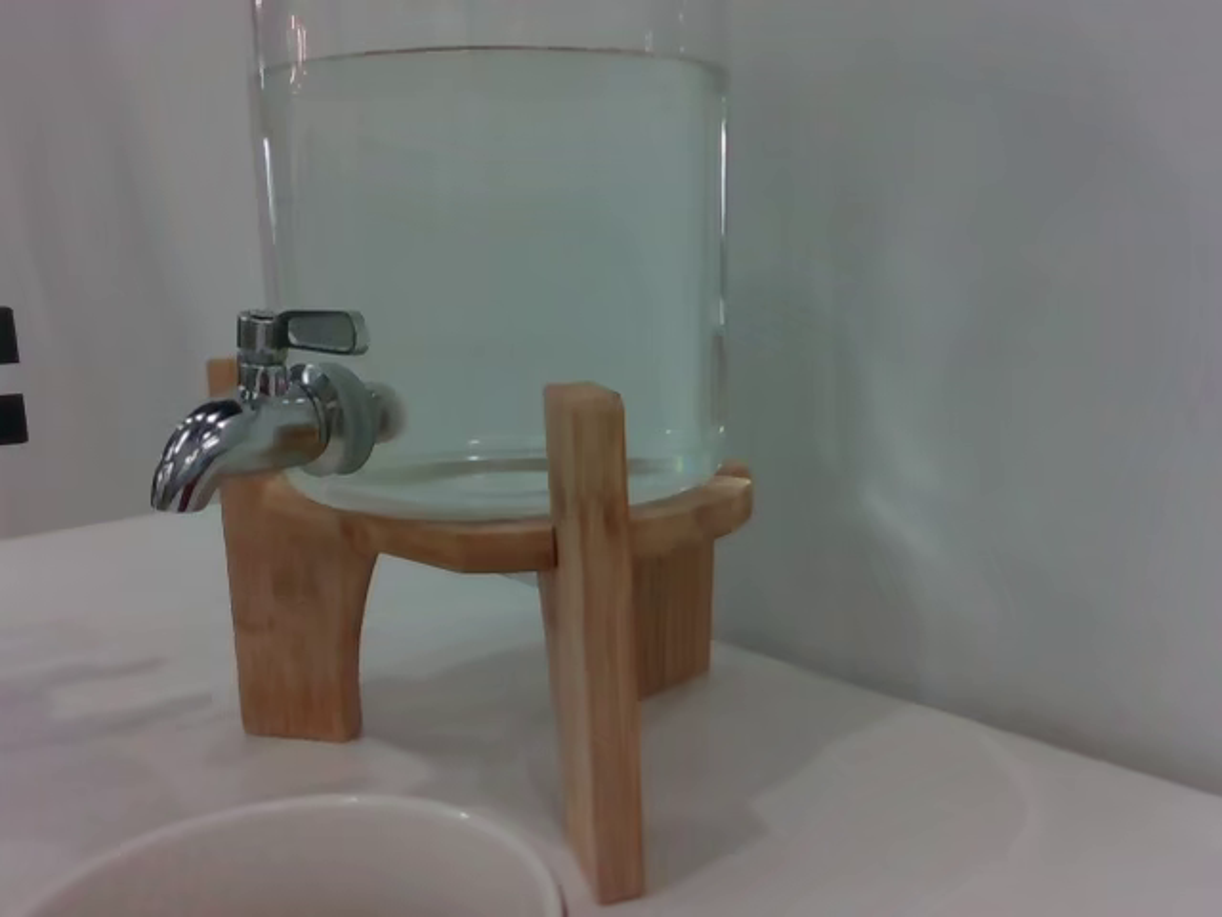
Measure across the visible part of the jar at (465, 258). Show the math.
Actual span: about 13.9 cm
Opposite edges: (266, 258), (720, 258)
Span in the image = 720 - 266 = 454 px
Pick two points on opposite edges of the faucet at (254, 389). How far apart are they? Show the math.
Actual span: about 4.1 cm
Opposite edges: (238, 324), (274, 468)
Span in the image = sqrt((274 - 238)^2 + (468 - 324)^2) = 148 px
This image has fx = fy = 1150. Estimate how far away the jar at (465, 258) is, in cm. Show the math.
Depth = focal length * actual span / span in the image = 1150 * 13.9 / 454 = 35.2 cm
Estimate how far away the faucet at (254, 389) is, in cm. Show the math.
Depth = focal length * actual span / span in the image = 1150 * 4.1 / 148 = 31.9 cm
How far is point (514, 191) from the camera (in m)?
0.323
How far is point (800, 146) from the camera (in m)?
0.464
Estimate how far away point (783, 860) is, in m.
0.349
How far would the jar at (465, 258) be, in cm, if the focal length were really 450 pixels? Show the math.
Depth = focal length * actual span / span in the image = 450 * 13.9 / 454 = 13.8 cm
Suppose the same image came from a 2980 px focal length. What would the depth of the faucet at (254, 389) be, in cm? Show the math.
Depth = focal length * actual span / span in the image = 2980 * 4.1 / 148 = 82.6 cm
